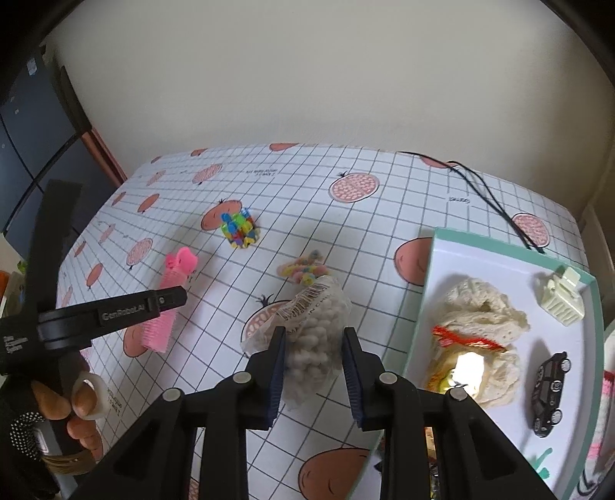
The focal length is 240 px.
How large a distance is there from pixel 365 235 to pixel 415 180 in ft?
0.416

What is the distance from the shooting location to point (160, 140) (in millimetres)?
685

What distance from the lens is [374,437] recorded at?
0.146m

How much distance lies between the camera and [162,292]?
166 mm

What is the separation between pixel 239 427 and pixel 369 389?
46 millimetres

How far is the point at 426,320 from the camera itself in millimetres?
185

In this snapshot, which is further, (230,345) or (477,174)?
(477,174)

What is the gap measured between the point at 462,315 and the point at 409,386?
100 millimetres

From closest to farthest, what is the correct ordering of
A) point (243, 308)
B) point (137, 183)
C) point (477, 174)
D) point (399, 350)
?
point (399, 350)
point (243, 308)
point (477, 174)
point (137, 183)

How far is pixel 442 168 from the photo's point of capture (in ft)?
0.971

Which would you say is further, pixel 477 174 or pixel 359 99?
pixel 359 99

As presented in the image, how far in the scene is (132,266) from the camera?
32.9 centimetres

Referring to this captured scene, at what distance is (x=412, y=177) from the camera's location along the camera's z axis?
294mm

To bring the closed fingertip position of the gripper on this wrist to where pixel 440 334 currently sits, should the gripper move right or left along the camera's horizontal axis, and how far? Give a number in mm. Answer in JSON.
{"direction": "right", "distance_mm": 83}

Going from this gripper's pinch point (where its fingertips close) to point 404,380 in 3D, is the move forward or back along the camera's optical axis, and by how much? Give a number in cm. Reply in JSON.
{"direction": "back", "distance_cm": 5.3}

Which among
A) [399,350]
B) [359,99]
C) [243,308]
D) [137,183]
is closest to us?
[399,350]

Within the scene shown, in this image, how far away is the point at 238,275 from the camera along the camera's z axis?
10.30 inches

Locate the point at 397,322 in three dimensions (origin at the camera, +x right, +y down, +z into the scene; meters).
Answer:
(0.075, 0.045, 0.195)

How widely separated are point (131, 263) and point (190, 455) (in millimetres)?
407

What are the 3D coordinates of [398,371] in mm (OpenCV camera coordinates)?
(70, 81, 172)

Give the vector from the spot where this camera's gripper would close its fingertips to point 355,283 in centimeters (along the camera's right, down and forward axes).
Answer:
(4.1, -2.5, 9.6)

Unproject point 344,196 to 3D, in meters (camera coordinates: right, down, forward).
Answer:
(0.043, -0.098, 0.298)

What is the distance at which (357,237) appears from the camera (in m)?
0.255

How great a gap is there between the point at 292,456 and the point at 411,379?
11.5 cm

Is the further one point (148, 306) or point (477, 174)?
point (477, 174)

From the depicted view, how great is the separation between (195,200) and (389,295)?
0.367 meters

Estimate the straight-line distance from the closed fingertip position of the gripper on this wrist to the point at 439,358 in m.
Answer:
0.088
